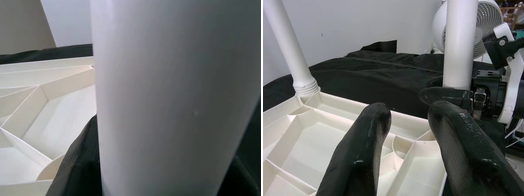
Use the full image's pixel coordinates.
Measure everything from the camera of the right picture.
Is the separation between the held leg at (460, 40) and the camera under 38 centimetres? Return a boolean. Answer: true
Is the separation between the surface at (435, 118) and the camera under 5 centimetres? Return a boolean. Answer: false
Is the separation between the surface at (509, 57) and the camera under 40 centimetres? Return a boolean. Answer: true
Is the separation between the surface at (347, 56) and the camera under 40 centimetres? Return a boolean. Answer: false
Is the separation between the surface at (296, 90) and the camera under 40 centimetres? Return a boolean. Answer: true
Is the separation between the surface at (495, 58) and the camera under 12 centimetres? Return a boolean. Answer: false
